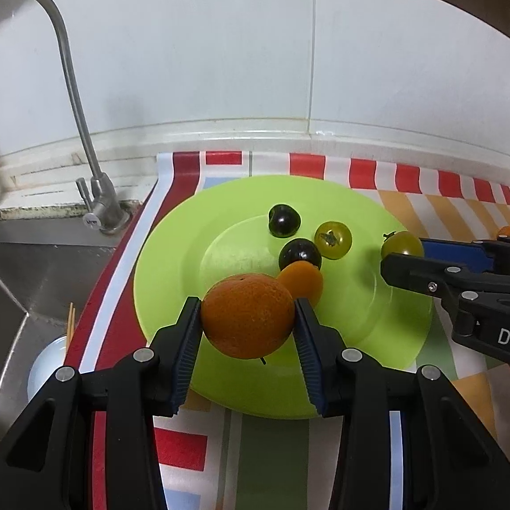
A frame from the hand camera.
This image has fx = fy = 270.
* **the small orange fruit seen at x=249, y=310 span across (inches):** 1.5
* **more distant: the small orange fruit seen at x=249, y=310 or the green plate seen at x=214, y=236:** green plate
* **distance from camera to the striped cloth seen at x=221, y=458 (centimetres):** 10.9
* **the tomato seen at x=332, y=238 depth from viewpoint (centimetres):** 19.4
